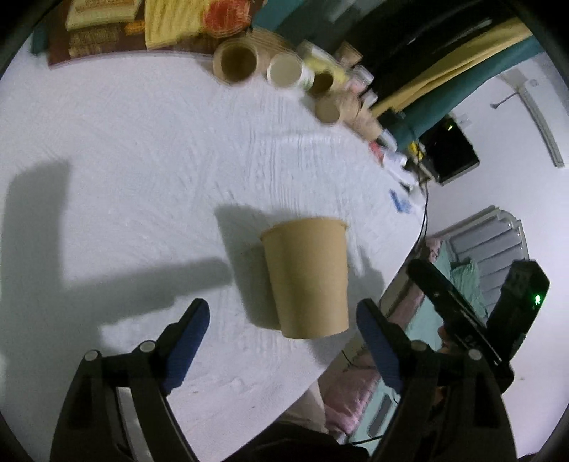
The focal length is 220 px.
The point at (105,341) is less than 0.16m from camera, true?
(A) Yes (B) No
A

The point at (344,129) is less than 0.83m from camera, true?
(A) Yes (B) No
A

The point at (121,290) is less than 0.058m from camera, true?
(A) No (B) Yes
A

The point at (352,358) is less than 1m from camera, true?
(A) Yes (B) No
A

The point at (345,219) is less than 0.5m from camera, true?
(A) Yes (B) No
A

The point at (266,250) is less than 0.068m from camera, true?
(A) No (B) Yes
A

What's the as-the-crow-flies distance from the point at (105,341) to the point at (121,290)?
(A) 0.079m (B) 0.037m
B

